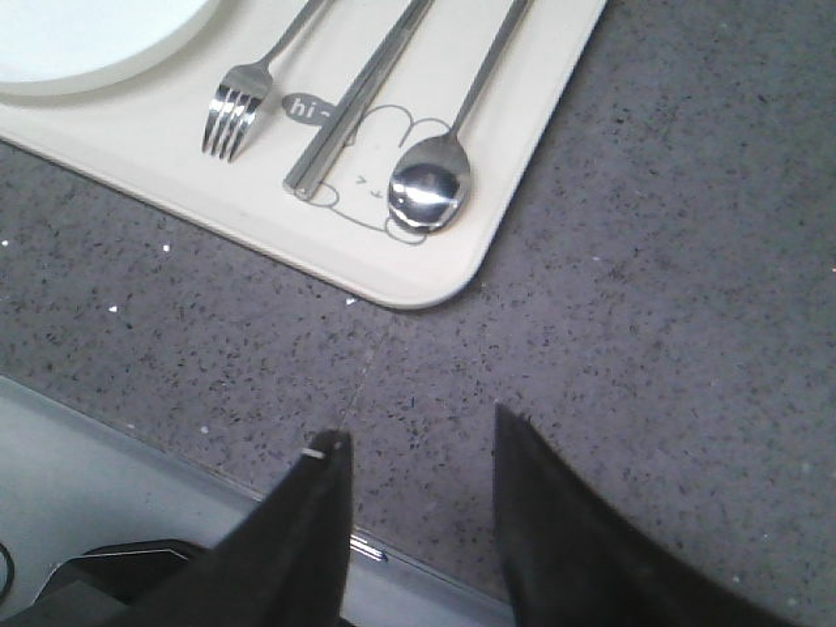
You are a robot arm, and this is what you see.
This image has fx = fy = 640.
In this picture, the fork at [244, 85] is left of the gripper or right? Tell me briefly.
Aligning the TCP with the fork at [244, 85] requires a shift to the left.
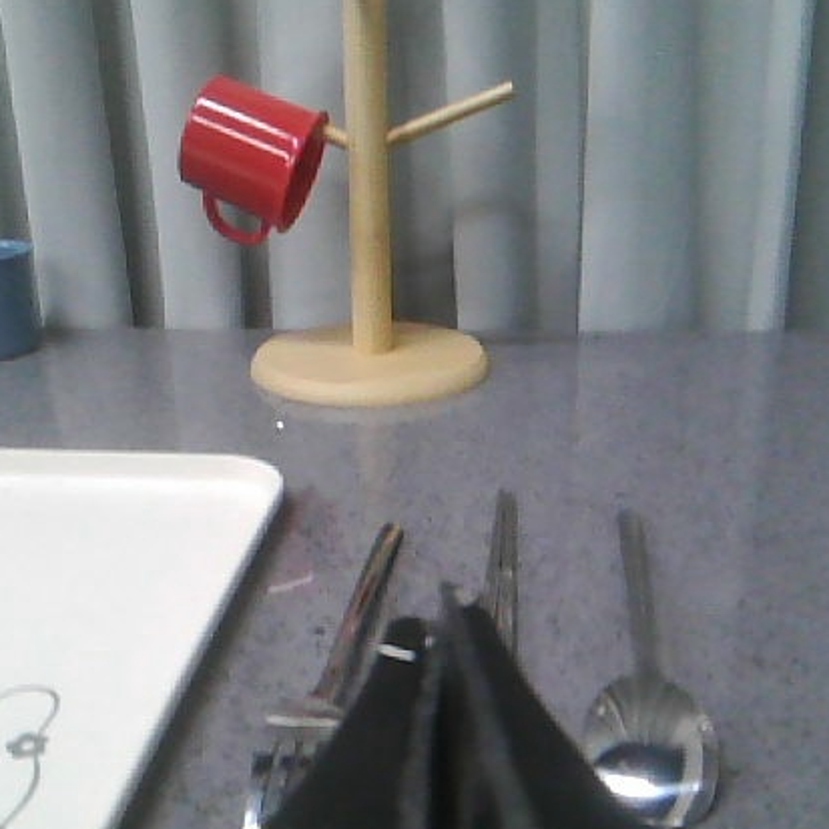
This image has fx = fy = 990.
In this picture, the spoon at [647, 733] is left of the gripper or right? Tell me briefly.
Aligning the TCP with the spoon at [647, 733] requires a shift to the right.
